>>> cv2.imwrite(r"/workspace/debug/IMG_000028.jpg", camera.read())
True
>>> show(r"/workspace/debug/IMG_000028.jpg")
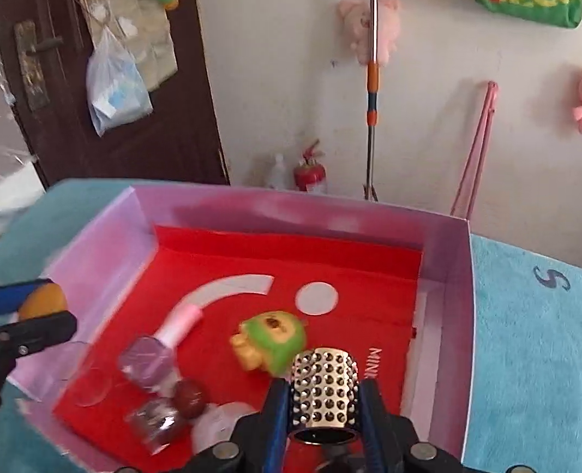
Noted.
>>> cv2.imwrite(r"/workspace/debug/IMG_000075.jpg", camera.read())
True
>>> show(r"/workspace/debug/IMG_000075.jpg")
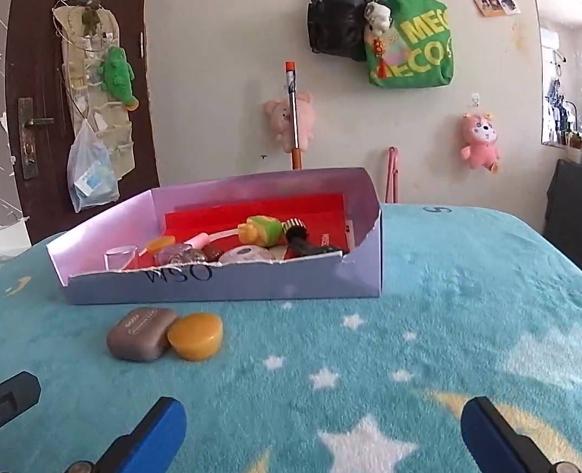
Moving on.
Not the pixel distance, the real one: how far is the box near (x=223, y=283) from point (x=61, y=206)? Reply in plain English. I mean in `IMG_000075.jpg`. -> The real-world distance between the box near (x=223, y=283) and point (x=61, y=206) is approximately 38.7in.
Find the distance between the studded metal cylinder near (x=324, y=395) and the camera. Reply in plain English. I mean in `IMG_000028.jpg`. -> Along the camera's viewing axis, the studded metal cylinder near (x=324, y=395) is 4.1in out.
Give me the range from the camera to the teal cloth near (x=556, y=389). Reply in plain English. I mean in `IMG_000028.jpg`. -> The camera depth at the teal cloth near (x=556, y=389) is 6.5in.
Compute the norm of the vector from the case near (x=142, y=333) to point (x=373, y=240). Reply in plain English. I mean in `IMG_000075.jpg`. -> The 3D distance between the case near (x=142, y=333) and point (x=373, y=240) comes to 6.6in.
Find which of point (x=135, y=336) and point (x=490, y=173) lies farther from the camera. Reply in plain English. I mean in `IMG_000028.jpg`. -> Of point (x=135, y=336) and point (x=490, y=173), the one with the larger depth is point (x=490, y=173).
